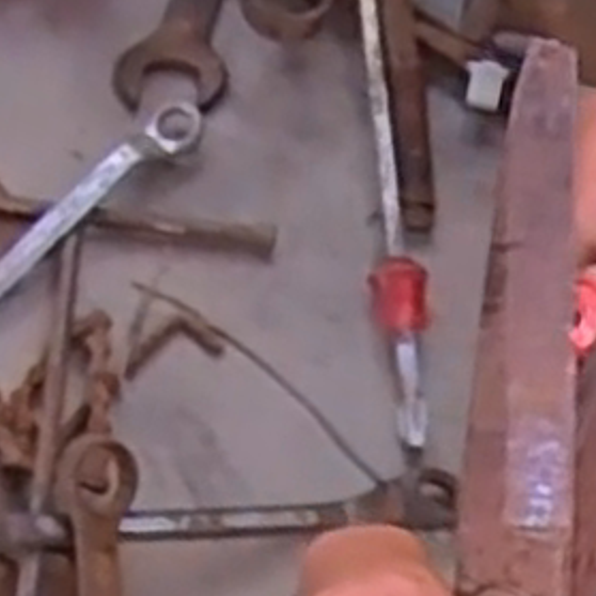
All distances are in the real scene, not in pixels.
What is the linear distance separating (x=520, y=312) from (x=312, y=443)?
1.424 feet

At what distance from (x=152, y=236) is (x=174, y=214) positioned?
1.4 centimetres

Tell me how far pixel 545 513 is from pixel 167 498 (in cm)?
43.2

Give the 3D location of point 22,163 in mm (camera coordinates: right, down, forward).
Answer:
(-129, -63, 685)

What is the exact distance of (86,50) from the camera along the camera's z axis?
715 millimetres

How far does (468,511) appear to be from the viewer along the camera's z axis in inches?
8.56

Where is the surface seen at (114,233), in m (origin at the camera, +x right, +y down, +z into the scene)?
(-0.083, -0.029, 0.669)

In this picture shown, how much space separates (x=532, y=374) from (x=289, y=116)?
51.4cm

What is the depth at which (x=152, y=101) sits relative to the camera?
27.83 inches

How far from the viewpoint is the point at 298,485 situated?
63.2 cm

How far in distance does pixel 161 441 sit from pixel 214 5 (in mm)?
223

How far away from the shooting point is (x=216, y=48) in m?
0.719

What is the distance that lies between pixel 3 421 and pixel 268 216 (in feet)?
0.505

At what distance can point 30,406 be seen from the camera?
2.070 ft

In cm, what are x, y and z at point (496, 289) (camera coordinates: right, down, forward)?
(2.8, -0.1, 21.2)

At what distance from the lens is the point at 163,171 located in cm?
68.8

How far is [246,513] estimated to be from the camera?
61.5 centimetres

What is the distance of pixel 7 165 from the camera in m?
0.681
